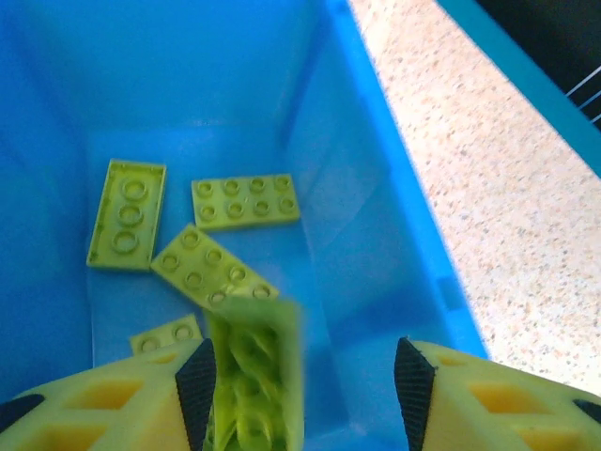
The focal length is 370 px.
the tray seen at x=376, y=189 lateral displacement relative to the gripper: Right 0.03 meters.
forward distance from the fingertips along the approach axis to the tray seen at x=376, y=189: 0.07 meters.
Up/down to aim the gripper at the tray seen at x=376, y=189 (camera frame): Up.
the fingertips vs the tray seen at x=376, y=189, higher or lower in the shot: Lower.
